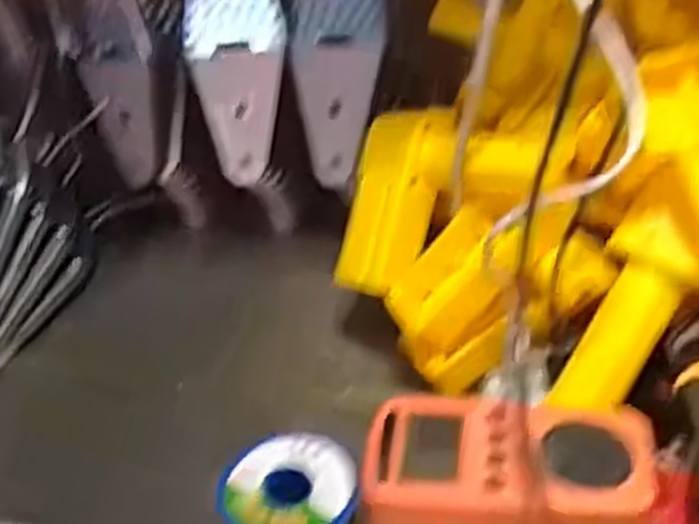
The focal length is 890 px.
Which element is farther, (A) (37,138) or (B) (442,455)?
(A) (37,138)

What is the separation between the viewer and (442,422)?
0.448 metres

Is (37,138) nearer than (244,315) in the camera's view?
Yes

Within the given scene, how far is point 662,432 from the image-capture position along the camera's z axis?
46.3 cm

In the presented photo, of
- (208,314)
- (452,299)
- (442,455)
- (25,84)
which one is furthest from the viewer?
(208,314)

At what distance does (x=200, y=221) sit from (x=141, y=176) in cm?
8.2

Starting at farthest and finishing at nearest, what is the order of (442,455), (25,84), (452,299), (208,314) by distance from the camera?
(208,314)
(25,84)
(452,299)
(442,455)

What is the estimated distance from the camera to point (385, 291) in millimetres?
524

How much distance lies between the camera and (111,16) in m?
0.578

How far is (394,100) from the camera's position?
638mm

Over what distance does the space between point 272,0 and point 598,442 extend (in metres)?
0.358

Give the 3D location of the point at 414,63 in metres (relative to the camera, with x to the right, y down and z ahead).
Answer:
(0.046, -0.141, 0.634)

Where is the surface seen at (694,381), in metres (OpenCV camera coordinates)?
(0.164, 0.057, 0.433)

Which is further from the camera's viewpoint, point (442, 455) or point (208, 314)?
point (208, 314)

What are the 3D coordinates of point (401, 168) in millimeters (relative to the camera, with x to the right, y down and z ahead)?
(30, -55, 526)

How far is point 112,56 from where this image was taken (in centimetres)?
59.3

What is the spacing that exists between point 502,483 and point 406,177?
0.636 ft

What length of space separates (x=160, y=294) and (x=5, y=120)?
0.555 feet

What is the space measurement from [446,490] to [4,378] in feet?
1.089

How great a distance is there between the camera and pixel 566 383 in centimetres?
46.7

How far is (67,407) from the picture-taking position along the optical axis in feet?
1.931

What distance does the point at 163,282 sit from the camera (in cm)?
67.5
